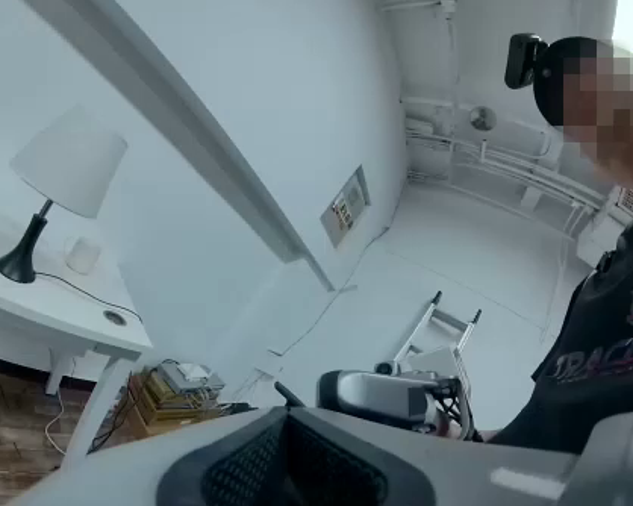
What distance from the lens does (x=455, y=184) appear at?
2310 mm

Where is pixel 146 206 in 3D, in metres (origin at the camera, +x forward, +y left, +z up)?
(0.820, 0.705, 0.224)

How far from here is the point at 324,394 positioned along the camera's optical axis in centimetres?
11.7

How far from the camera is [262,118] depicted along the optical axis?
3.158 feet

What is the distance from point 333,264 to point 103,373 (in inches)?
66.66

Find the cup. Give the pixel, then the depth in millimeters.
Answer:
(84,256), 462 millimeters

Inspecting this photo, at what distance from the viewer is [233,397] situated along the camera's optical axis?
1636 millimetres

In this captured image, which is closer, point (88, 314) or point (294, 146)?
point (88, 314)

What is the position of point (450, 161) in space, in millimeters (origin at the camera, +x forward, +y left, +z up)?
(2094, -1293, 910)

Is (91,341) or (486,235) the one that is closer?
(91,341)

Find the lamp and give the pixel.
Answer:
(68,165)

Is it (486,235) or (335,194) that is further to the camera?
(486,235)

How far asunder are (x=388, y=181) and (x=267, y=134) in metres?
1.469

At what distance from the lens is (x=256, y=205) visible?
130.5cm

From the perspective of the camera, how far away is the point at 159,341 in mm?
1039

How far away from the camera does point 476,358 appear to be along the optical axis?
1.554 m

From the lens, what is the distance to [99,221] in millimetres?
676

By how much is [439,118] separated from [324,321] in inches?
82.01

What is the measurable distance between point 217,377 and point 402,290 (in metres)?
1.707
